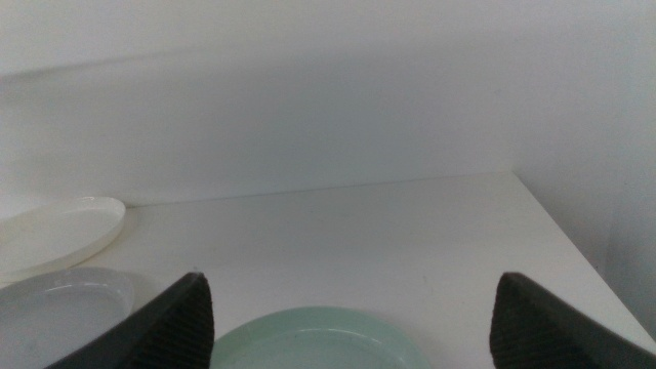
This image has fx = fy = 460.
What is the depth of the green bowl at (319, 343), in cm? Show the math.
Physical span ≈ 14.9 cm
Edge pixels: (221, 337), (408, 337)
Span in the image = 408 - 221 = 187 px
Depth = focal length · physical span / span in the image = 460 · 14.9 / 187 = 36.7 cm
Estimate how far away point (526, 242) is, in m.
0.484
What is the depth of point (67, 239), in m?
0.612
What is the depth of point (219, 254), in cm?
53.4
